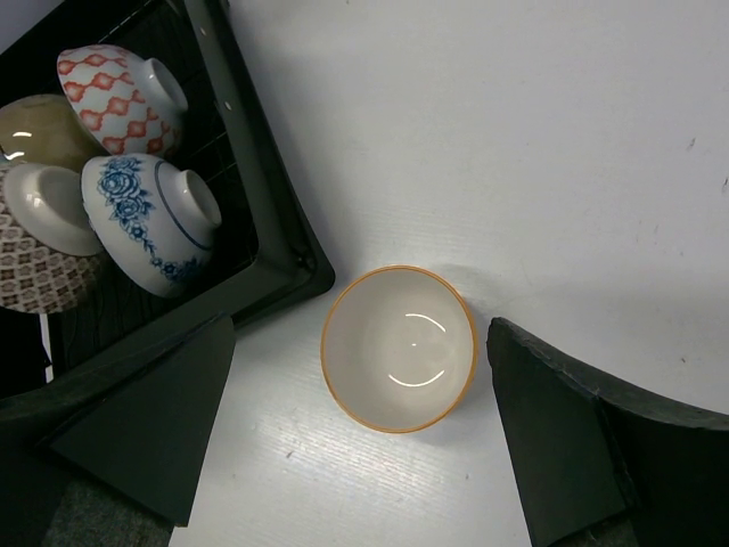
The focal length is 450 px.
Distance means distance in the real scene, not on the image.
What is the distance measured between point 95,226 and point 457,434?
28.7 centimetres

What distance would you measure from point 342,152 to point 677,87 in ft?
0.892

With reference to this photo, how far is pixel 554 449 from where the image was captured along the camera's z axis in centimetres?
9.3

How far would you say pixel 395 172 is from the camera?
39.6 centimetres

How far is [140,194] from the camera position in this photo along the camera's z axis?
301mm

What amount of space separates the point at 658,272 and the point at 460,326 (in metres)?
0.140

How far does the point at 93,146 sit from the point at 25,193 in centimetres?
10.1

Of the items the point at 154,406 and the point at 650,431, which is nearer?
the point at 650,431

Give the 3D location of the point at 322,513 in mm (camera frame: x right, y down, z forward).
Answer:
(-40, 190, 349)

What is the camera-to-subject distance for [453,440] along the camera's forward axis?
1.070ft

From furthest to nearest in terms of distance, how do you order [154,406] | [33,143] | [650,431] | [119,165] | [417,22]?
[417,22], [33,143], [119,165], [154,406], [650,431]

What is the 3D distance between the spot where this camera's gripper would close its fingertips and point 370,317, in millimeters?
219

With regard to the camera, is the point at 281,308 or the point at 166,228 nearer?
the point at 166,228

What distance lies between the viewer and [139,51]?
0.524 meters

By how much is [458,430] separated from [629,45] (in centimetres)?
32.4

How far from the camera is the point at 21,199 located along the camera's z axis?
0.298 metres

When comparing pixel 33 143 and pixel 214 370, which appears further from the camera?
pixel 33 143

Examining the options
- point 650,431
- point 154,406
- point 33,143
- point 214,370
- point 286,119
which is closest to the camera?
point 650,431

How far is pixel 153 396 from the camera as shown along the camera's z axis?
9.7 centimetres

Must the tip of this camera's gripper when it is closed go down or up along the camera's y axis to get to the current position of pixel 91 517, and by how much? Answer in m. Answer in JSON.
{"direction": "down", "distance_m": 0.025}

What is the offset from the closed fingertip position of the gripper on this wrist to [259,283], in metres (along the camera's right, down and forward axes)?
(-0.076, -0.010, 0.170)

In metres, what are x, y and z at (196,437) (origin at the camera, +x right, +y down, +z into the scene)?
(-0.048, 0.045, 0.120)

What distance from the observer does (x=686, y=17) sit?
1.099 feet

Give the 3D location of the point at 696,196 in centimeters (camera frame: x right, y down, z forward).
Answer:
(22.2, -5.1, 30.5)

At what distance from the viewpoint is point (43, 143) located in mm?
364

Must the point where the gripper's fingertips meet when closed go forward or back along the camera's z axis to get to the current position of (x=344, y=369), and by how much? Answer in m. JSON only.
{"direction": "forward", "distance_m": 0.190}

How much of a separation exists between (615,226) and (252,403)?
327mm
